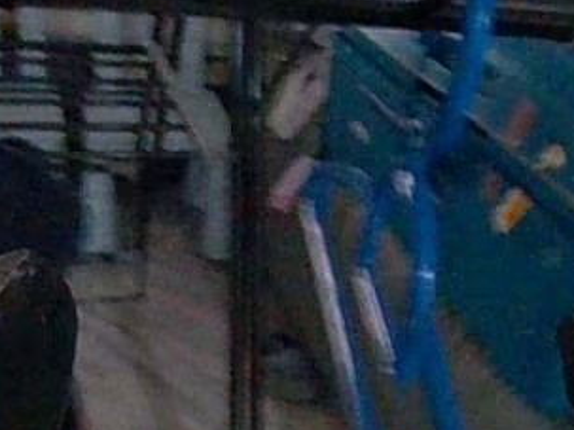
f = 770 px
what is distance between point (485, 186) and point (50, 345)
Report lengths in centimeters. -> roughly 61 cm
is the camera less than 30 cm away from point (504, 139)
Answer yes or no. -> no
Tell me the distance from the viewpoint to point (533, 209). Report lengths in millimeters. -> roughly 608 mm
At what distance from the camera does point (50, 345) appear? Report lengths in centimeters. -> roughly 9 cm
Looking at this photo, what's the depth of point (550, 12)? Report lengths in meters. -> roughly 0.26 m
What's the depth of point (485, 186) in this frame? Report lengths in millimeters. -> roughly 661 mm
